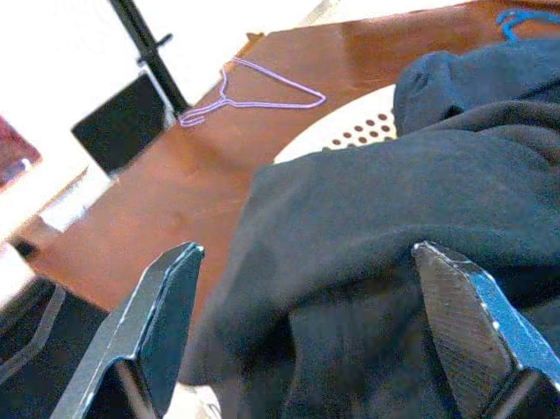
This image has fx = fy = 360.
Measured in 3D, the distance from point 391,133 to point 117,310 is 28.0 centimeters.
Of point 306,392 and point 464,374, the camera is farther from point 306,392.
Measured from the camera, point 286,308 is 12.6 centimeters away.
